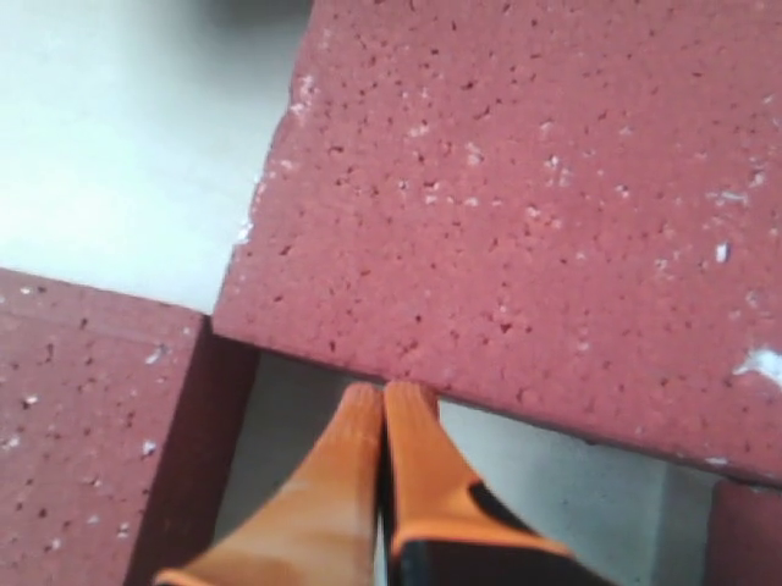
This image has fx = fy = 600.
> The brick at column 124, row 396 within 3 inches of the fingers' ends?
Yes.
